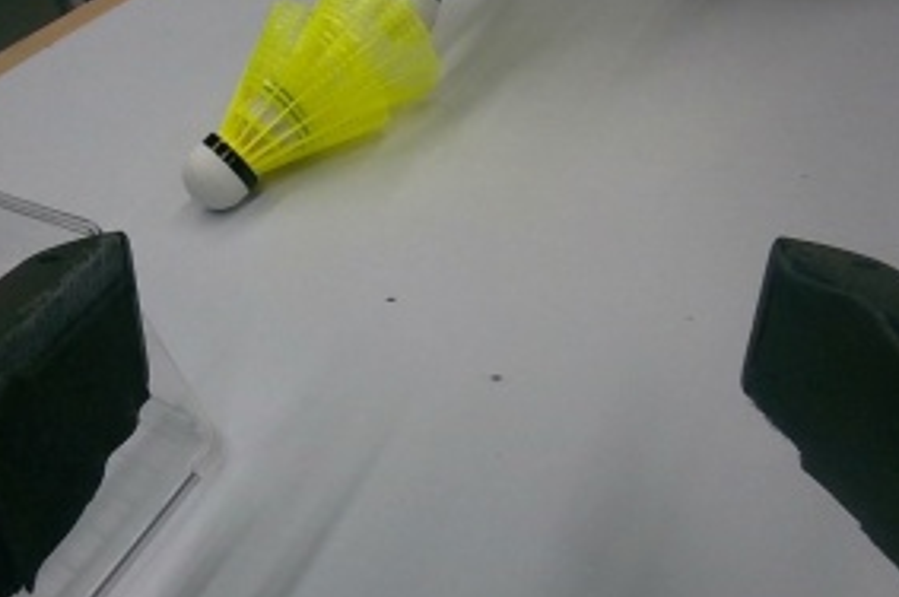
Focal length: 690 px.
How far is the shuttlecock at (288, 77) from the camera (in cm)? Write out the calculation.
Physical size: about 5.0 cm
Endpoints: (263, 32), (327, 146)
Apparent size = sqrt((327 - 263)^2 + (146 - 32)^2) = 131 px
Depth = focal length * physical size / apparent size = 690 * 5.0 / 131 = 26.3 cm
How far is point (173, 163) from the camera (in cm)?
31.4
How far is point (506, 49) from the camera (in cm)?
33.4
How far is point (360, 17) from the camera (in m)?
0.27
